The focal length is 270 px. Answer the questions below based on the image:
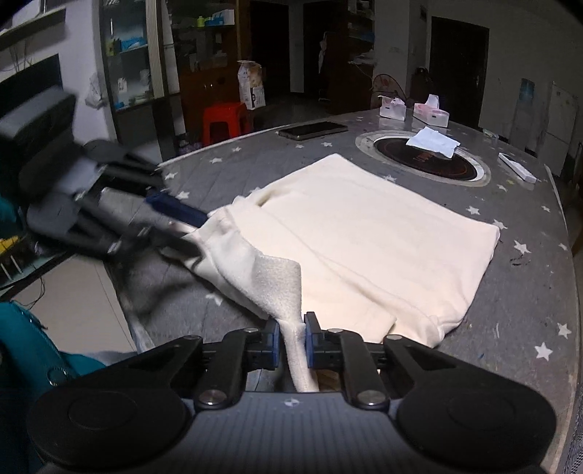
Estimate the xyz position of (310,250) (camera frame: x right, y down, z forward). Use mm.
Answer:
(17, -2, 239)

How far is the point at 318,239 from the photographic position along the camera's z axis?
0.272 meters

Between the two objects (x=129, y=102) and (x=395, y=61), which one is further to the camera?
(x=395, y=61)

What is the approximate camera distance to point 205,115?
6.167 ft

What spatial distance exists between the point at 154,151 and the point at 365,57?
348.4 cm

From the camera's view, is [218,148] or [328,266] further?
[218,148]

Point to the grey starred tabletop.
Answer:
(528, 292)

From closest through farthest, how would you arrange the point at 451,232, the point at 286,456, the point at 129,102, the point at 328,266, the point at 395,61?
1. the point at 286,456
2. the point at 328,266
3. the point at 451,232
4. the point at 129,102
5. the point at 395,61

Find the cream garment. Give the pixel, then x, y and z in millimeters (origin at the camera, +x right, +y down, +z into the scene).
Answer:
[364,233], at (78, -20, 279)

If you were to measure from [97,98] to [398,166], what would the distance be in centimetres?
198.2

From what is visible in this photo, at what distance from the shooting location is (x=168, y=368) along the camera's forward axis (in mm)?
65

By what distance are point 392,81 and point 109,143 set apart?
442.1cm

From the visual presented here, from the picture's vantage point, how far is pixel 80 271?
1.193 m

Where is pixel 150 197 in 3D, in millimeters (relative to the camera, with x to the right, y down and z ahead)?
(-120, -47, 206)

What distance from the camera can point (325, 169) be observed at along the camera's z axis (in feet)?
1.280

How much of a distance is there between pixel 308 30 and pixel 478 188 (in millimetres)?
4975

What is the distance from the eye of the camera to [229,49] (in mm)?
1967

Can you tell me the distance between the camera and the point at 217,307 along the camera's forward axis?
0.708 ft

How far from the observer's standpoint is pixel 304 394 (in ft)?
0.190
